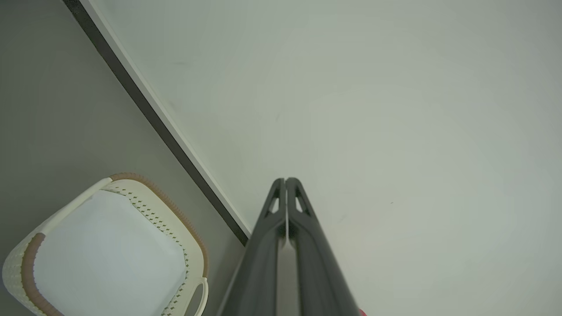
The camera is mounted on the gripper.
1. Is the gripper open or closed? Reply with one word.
Closed
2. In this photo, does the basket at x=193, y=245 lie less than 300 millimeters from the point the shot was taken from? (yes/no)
No.
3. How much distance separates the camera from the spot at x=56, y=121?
407 millimeters.
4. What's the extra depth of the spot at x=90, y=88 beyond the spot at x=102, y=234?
112 millimeters.
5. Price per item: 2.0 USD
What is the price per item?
2.0 USD
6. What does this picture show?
A gripper's dark grey fingers point toward a plain white surface, with a white and brown basket on a grey area at the lower left.
